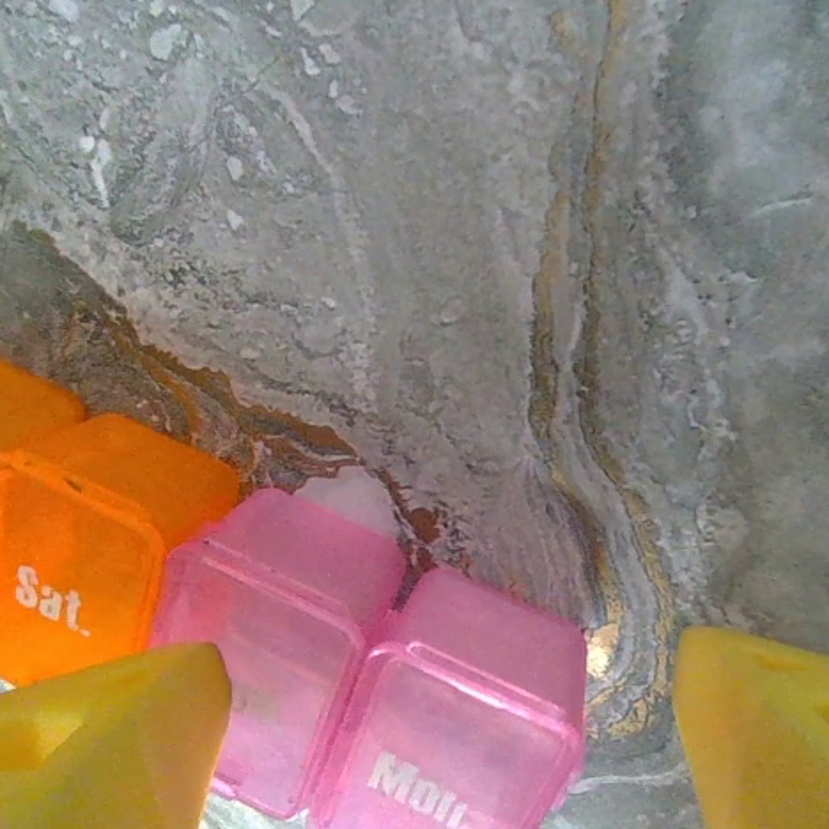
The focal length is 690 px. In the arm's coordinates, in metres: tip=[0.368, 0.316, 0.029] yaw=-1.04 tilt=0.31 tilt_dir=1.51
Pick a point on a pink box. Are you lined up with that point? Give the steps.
Pink box: pixel (463, 723)
Spot straight below the gripper: (447, 666)
Gap right in the image: about 0.004 m
Gap up in the image: about -0.001 m
Image right, in the arm's axes = (cos(yaw), sin(yaw)) = (cos(-1.04), sin(-1.04)) = (0.506, -0.862)
Image up, in the arm's axes = (-sin(yaw), cos(yaw)) = (0.862, 0.506)
Move = gap right * image right + gap up * image up = 0.004 * (0.506, -0.862) + (-0.001) * (0.862, 0.506) = (0.001, -0.004) m
Goal = tip + move = (0.368, 0.316) + (0.001, -0.004) = (0.369, 0.312) m
Length of the move = sqrt(0.001^2 + (-0.004)^2) = 0.004 m
Lined up (within 0.02 m)? 0.004 < 0.02, so yes
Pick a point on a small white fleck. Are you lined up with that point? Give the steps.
Small white fleck: pixel (61, 6)
Spot straight below the gripper: (447, 666)
Gap right in the image: about -0.055 m
Gap up in the image: about 0.088 m
Image right, in the arm's axes = (cos(yaw), sin(yaw)) = (cos(-1.04), sin(-1.04)) = (0.506, -0.862)
Image up, in the arm's axes = (-sin(yaw), cos(yaw)) = (0.862, 0.506)
Move = gap right * image right + gap up * image up = -0.055 * (0.506, -0.862) + 0.088 * (0.862, 0.506) = (0.048, 0.092) m
Goal = tip + move = (0.368, 0.316) + (0.048, 0.092) = (0.416, 0.408) m
Length of the move = sqrt(0.048^2 + 0.092^2) = 0.104 m
Lined up (within 0.02 m)? 0.104 >= 0.02, so no
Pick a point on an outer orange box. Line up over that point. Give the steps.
Outer orange box: pixel (85, 509)
Spot straight below the gripper: (447, 666)
Gap right in the image: about -0.044 m
Gap up in the image: about 0.024 m
Image right, in the arm's axes = (cos(yaw), sin(yaw)) = (cos(-1.04), sin(-1.04)) = (0.506, -0.862)
Image up, in the arm's axes = (-sin(yaw), cos(yaw)) = (0.862, 0.506)
Move = gap right * image right + gap up * image up = -0.044 * (0.506, -0.862) + 0.024 * (0.862, 0.506) = (-0.002, 0.050) m
Goal = tip + move = (0.368, 0.316) + (-0.002, 0.050) = (0.366, 0.366) m
Length of the move = sqrt((-0.002)^2 + 0.050^2) = 0.050 m
Already lined up (within 0.02 m)? 0.050 >= 0.02, so no
